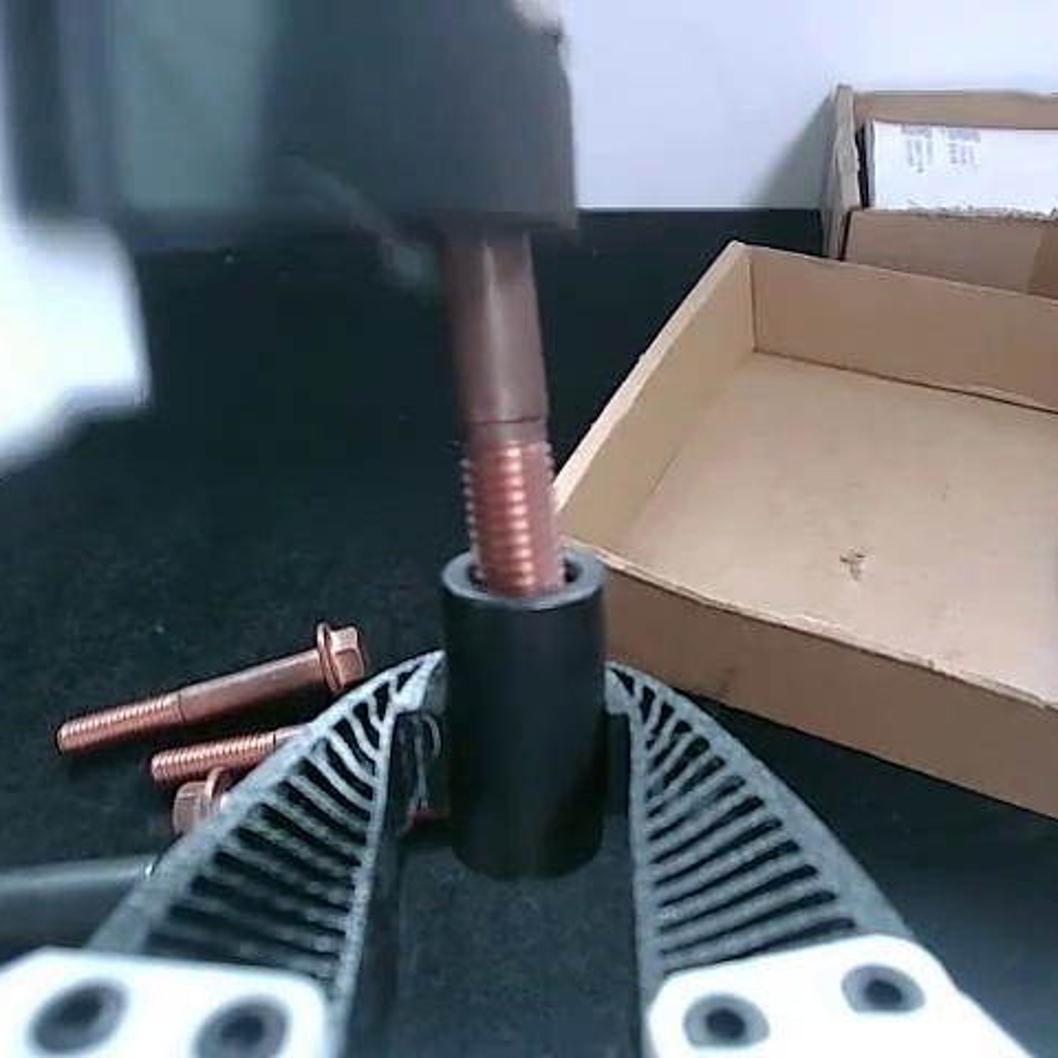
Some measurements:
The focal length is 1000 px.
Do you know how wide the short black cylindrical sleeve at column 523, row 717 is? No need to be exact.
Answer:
2 centimeters
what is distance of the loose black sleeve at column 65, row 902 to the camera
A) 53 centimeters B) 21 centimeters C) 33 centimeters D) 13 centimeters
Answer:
B
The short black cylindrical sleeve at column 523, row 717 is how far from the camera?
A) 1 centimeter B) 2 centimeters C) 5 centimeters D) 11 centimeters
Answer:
D
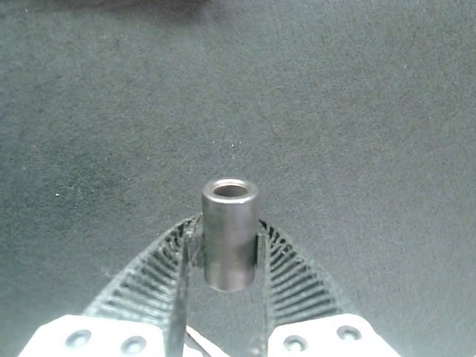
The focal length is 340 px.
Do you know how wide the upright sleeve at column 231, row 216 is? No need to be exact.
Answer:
2 centimeters
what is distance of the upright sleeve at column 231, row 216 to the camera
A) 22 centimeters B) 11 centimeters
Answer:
B
